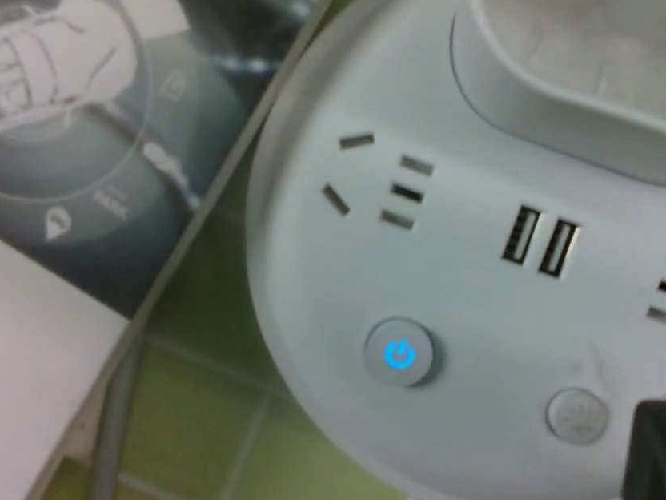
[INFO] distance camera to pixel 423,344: 7.2 inches
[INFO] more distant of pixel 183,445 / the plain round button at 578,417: pixel 183,445
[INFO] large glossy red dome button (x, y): not in frame
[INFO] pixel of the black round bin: not visible
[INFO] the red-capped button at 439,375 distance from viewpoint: red-capped button not visible
